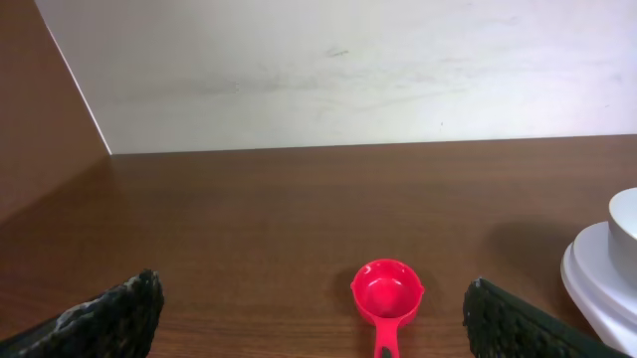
estimated depth of the brown side panel located at 40,140 ... 556mm
spatial distance the brown side panel located at 40,140 to point 455,116 ... 733mm
point 25,208 depth estimate ... 522mm
measured distance point 539,230 to point 25,208 ... 748mm
point 177,277 distance to camera ... 353mm
camera range to point 448,39 ... 523mm
measured distance point 177,277 to point 575,54 ... 664mm
farther object (point 539,230 | point 575,54) ... point 575,54
